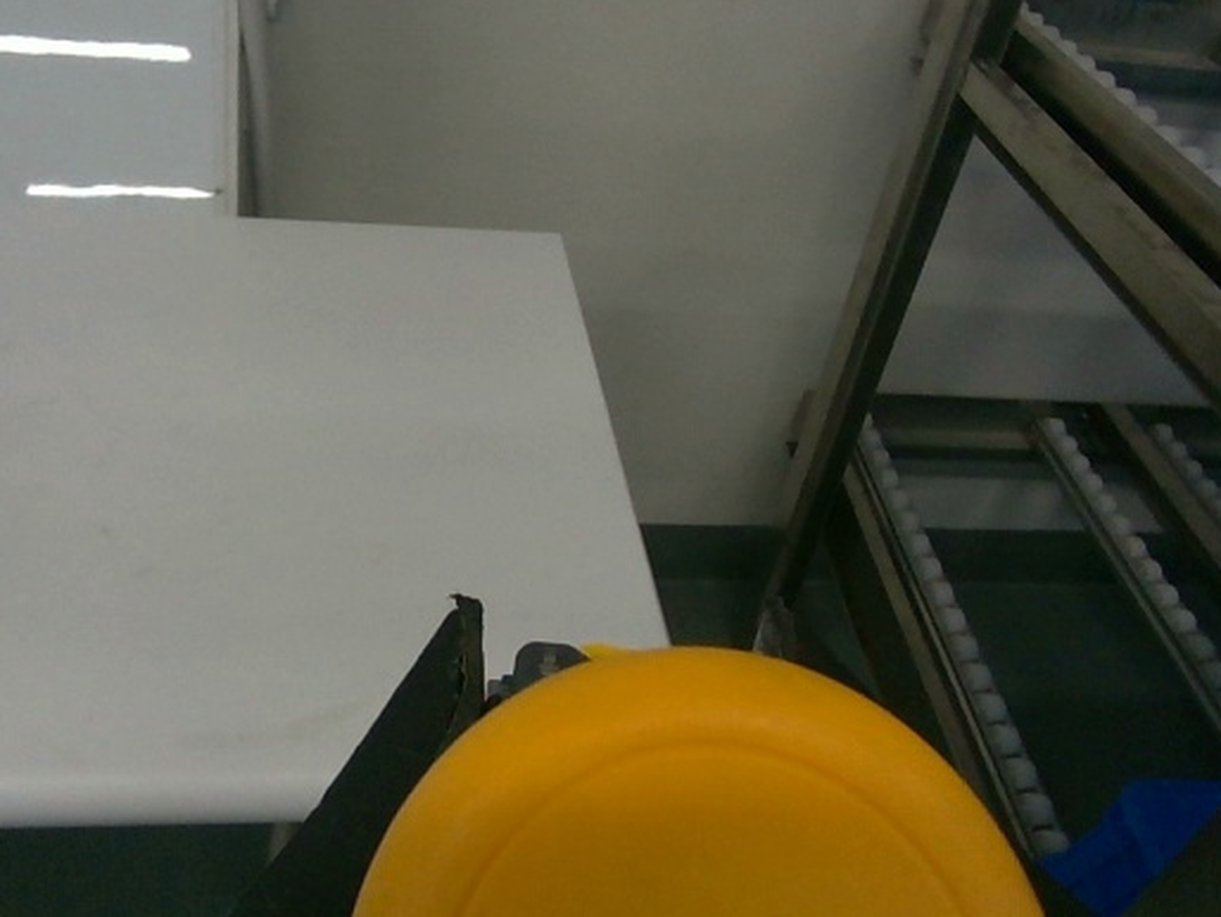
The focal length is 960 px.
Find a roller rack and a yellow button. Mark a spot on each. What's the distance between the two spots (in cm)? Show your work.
Roller rack: pixel (1117, 224), depth ≈ 68.9 cm
Yellow button: pixel (704, 835), depth ≈ 6.0 cm
Offset in the image plane ≈ 44.7 cm
Depth offset = 68.9 - 6.0 = 62.9 cm
Total distance = √(offset in the image plane² + depth offset²) = √(44.7² + 62.9²) = 77.2 cm
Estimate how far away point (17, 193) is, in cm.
72.1
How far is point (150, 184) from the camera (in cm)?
72.7
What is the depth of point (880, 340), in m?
1.049
